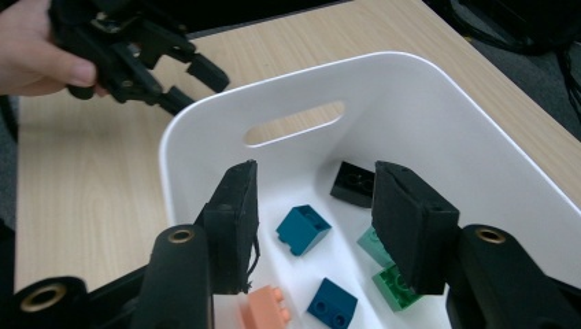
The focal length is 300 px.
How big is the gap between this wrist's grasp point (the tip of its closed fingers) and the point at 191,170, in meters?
0.102

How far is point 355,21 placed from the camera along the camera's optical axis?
1.491 feet

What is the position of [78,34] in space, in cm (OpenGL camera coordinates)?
(-15.1, 9.3, -21.1)

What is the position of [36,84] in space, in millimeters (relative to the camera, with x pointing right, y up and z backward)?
(-215, 69, -251)

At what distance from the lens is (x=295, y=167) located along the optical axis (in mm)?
274

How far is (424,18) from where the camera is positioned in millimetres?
462

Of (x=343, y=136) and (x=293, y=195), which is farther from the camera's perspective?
(x=293, y=195)

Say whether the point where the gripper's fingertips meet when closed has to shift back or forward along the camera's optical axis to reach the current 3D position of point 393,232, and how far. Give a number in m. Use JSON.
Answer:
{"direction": "back", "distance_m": 0.027}

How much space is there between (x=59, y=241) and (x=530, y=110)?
0.542m

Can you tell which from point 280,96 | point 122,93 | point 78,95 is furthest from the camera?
point 78,95

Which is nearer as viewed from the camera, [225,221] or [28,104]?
[225,221]

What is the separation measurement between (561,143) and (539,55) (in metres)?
1.438

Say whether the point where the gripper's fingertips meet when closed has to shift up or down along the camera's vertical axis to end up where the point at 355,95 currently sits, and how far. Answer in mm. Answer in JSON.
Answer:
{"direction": "up", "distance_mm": 60}

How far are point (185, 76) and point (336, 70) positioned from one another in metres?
0.262

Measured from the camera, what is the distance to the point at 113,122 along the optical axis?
1.134 ft

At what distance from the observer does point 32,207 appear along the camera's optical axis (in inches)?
11.46

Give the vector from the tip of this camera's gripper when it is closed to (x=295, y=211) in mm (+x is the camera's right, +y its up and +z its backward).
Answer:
(-4, -31, -140)

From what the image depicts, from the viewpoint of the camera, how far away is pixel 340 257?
268mm

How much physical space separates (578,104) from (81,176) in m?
1.703

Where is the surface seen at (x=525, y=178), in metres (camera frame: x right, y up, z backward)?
(0.128, -0.007, -0.160)

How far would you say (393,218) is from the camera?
0.085m

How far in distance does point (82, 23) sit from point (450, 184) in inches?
11.42

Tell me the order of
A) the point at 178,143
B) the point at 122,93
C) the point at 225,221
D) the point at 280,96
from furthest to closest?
the point at 122,93 → the point at 280,96 → the point at 178,143 → the point at 225,221

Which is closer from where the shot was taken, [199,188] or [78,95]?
[199,188]

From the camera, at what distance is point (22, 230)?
0.280 meters

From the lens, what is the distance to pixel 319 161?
28.3cm

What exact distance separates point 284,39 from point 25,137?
341mm
